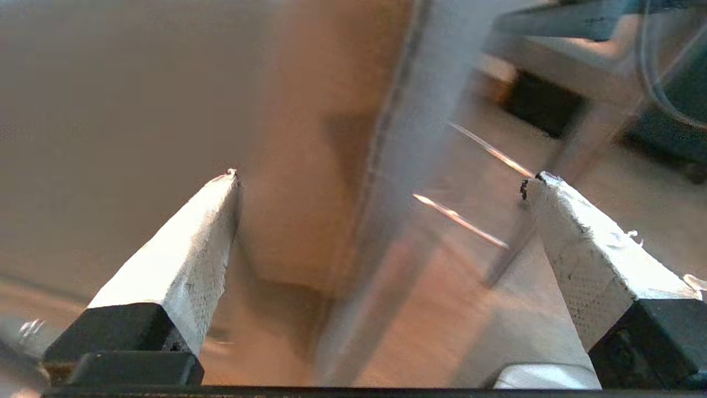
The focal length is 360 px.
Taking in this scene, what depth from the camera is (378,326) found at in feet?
2.770
